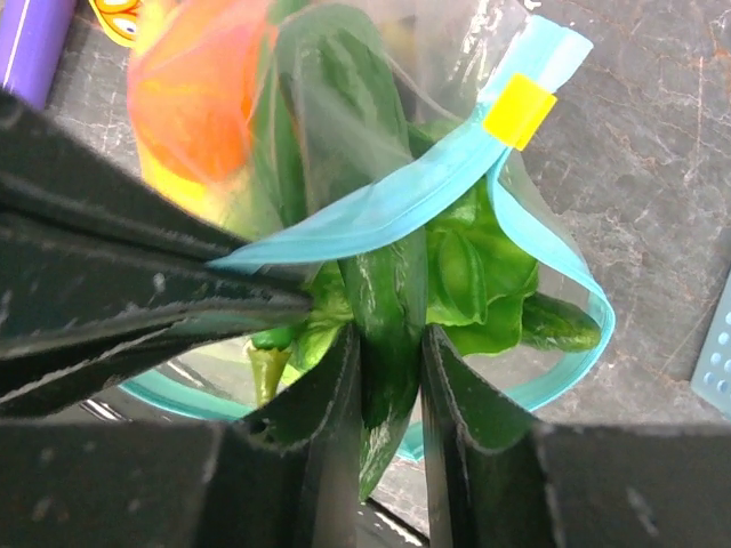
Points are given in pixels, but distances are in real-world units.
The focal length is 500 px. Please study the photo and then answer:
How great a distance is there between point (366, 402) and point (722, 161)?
1.103ft

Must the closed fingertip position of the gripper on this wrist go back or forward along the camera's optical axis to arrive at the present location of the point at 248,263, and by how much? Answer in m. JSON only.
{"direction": "back", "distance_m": 0.047}

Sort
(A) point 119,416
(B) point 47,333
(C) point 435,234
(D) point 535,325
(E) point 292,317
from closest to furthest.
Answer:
(B) point 47,333
(E) point 292,317
(C) point 435,234
(D) point 535,325
(A) point 119,416

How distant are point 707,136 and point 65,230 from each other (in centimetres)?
38.6

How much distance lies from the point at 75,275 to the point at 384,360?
75 millimetres

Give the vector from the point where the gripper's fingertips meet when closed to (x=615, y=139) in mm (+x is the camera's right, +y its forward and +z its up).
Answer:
(164, 180, 110)

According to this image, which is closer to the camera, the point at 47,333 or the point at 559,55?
the point at 47,333

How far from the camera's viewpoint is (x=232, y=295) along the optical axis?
9.8cm

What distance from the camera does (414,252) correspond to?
121 mm

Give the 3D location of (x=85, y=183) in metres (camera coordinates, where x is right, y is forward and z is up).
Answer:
(-0.041, 0.075, 0.013)

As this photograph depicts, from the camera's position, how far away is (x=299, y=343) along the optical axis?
0.496 ft

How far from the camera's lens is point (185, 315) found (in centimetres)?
8.7

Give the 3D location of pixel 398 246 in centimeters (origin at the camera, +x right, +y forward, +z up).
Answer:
(0.8, 11.8, 0.7)

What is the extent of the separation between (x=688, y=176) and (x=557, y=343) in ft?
0.76

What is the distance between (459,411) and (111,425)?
0.06 m

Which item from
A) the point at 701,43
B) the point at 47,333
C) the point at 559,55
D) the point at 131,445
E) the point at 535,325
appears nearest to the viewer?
the point at 131,445

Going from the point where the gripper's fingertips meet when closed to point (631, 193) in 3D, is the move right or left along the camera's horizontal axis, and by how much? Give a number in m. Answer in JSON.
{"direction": "right", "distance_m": 0.178}

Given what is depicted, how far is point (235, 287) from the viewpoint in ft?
0.33

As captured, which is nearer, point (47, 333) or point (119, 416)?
point (47, 333)

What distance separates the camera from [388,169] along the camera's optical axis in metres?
0.11

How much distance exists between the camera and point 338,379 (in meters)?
0.10

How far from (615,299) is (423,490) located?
0.667 ft

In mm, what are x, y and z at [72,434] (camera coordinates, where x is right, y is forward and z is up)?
(-21, 36, -11)

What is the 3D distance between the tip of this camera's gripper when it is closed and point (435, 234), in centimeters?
3.3

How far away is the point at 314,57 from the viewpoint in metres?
0.11

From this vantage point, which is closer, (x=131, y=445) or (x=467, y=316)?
(x=131, y=445)

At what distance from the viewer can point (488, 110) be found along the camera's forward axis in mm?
108
